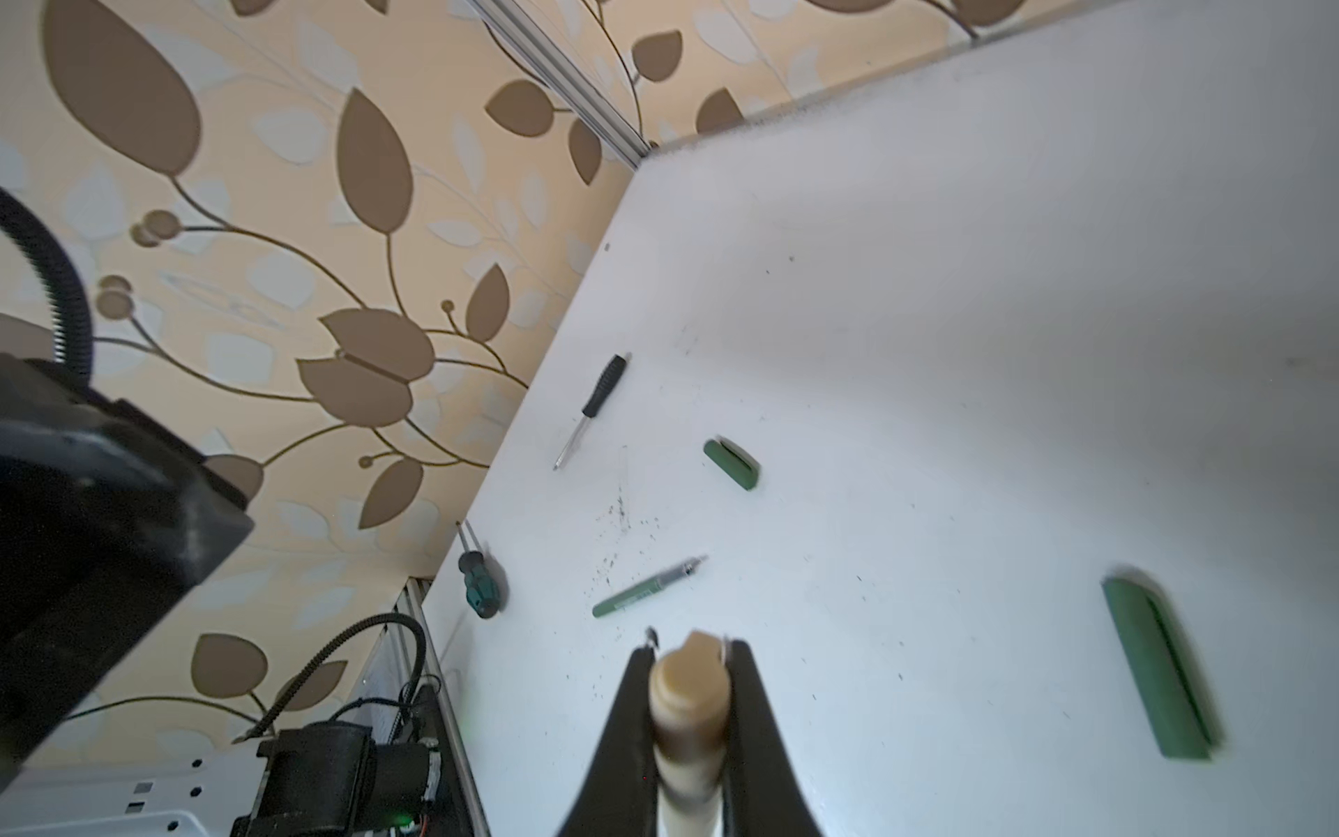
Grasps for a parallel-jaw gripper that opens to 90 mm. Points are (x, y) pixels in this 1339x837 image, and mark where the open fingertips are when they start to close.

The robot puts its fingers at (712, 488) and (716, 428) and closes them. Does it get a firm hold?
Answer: Yes

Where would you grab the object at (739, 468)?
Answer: [[720, 485], [748, 440]]

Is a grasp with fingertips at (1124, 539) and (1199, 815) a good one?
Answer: Yes

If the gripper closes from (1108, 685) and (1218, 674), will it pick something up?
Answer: Yes

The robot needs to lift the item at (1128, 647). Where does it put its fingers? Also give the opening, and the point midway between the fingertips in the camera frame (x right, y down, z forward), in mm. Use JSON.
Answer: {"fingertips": [[1090, 661], [1223, 662]], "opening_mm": 38, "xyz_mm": [181, 93, 182]}

